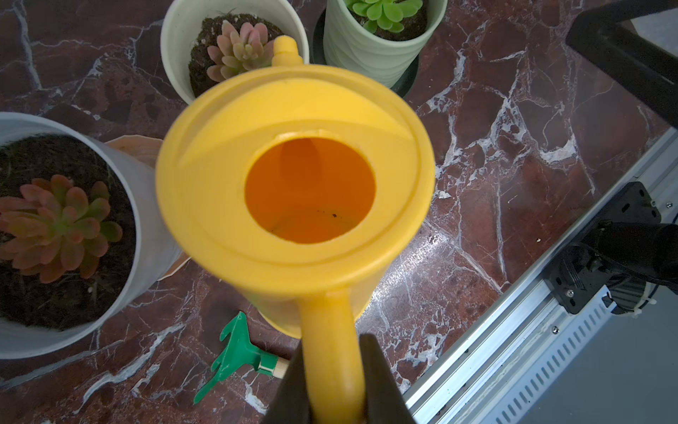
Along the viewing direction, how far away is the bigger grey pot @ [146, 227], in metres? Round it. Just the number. 0.15
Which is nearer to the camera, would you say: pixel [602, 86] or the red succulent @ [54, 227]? red succulent @ [54, 227]
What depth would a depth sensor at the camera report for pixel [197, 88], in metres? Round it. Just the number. 0.19
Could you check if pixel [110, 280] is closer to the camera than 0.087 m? no
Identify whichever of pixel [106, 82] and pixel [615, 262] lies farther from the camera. pixel [615, 262]
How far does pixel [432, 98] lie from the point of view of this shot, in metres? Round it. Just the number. 0.31
